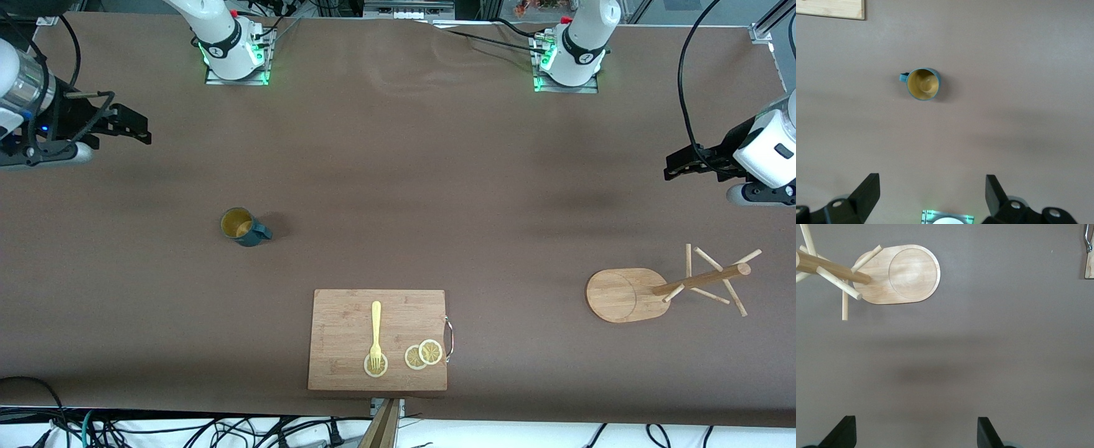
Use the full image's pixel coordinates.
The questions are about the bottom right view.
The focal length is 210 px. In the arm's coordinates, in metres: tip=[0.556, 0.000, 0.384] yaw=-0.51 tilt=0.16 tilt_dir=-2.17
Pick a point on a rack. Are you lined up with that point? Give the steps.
Rack: pixel (902, 274)
Going straight down, the gripper lands at: (928, 331)
Offset right in the picture ~ -0.059 m
Offset up in the picture ~ 0.140 m
Picture right, in the arm's axes = (cos(yaw), sin(yaw)) = (cos(-0.51), sin(-0.51)) = (0.873, -0.488)
Picture up, in the arm's axes = (-sin(yaw), cos(yaw)) = (0.488, 0.873)
Move = offset right * picture right + offset up * picture up = -0.059 * (0.873, -0.488) + 0.140 * (0.488, 0.873) = (0.017, 0.151) m
Target = tip + move = (0.556, 0.000) + (0.017, 0.151) = (0.573, 0.151) m
Distance to move = sqrt(0.017**2 + 0.151**2) = 0.152 m
Lined up (within 0.02 m)? 0.152 >= 0.02, so no
